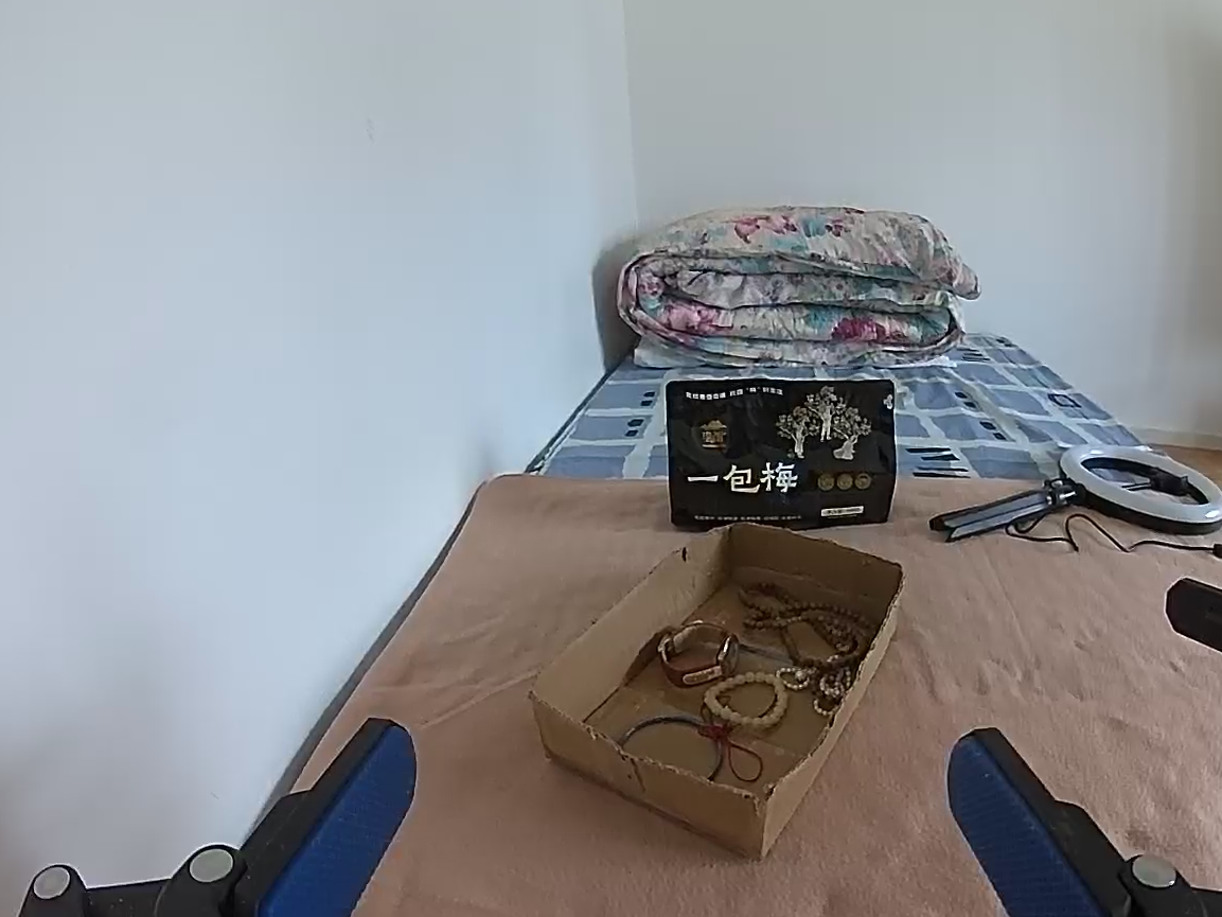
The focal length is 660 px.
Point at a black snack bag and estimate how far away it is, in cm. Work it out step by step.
Location: (776, 451)
Edge pixels: (668, 454), (894, 451)
Size in the image = √((894 − 668)² + (454 − 451)²) = 226 px
Actual size ≈ 23.1 cm
Depth = focal length × actual size / size in the image = 660 × 23.1 / 226 = 67.5 cm
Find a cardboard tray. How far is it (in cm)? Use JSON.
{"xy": [599, 686], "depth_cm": 44.6}
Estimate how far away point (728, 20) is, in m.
1.291
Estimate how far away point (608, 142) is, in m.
1.266
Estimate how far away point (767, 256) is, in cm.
116.3
